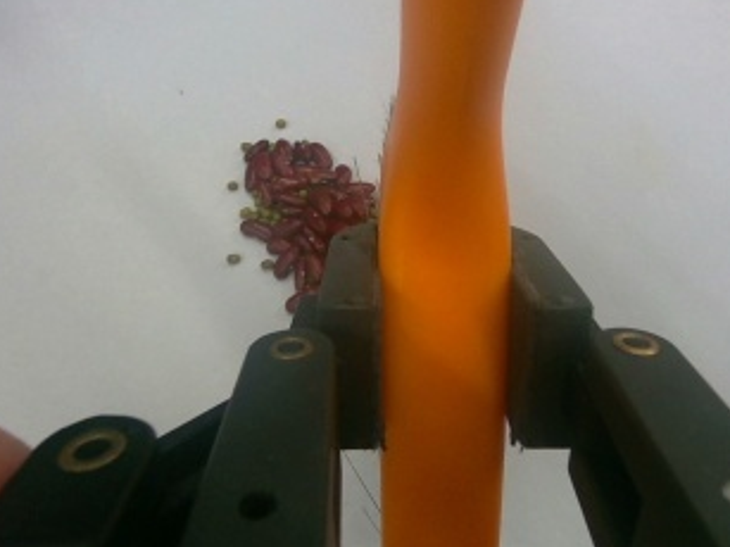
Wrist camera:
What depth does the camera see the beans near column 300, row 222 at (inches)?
9.2 in

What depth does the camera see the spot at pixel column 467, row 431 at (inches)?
3.1 in

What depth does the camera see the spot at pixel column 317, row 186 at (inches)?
9.5 in

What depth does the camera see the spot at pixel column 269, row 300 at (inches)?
8.9 in

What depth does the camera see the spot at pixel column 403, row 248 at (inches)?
2.8 in

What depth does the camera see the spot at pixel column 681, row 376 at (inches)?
2.5 in

